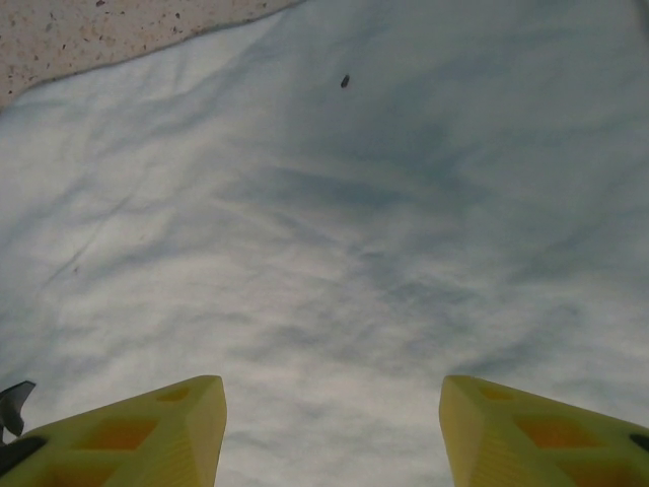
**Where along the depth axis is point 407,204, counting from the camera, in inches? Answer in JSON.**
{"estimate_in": 5.0}

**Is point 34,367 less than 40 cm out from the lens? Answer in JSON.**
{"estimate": true}

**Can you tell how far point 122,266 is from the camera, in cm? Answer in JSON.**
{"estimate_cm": 16.6}

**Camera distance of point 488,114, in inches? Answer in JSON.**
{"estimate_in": 4.6}

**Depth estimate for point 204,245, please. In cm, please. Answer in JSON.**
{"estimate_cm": 15.3}

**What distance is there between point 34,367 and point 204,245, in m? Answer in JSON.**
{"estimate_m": 0.117}

